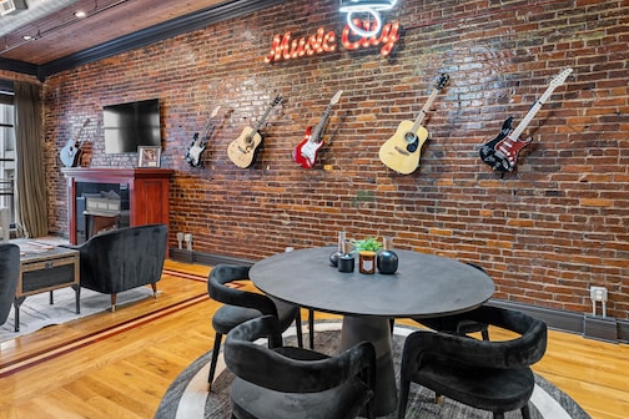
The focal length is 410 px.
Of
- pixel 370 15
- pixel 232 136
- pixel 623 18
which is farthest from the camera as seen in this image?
pixel 232 136

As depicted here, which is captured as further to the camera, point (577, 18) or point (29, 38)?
point (29, 38)

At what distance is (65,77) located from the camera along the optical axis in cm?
729

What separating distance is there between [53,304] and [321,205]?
9.17ft

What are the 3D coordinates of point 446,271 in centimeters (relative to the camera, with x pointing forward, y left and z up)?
(220, -69, -32)

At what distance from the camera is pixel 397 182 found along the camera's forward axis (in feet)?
13.2

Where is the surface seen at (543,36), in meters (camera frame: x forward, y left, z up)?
(3.33, -1.85, 1.40)

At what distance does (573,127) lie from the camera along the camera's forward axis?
3263 mm

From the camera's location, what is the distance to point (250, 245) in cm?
511

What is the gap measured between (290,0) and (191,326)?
3617 millimetres

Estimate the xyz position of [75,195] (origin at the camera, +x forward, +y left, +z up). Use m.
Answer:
(6.40, 3.78, 0.23)

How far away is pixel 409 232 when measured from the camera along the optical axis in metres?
4.00

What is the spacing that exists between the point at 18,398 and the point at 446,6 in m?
4.31

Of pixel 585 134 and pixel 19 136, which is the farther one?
pixel 19 136

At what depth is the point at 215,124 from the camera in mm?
5329

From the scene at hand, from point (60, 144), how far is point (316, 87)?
5616 mm

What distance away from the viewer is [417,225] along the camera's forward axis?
396 cm

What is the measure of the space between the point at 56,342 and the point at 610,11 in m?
4.83

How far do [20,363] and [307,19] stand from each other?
13.3ft

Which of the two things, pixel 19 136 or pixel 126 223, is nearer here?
pixel 126 223

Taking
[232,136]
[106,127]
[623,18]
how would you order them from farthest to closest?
1. [106,127]
2. [232,136]
3. [623,18]

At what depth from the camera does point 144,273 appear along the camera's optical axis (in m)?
3.90

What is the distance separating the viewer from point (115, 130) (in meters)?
6.39
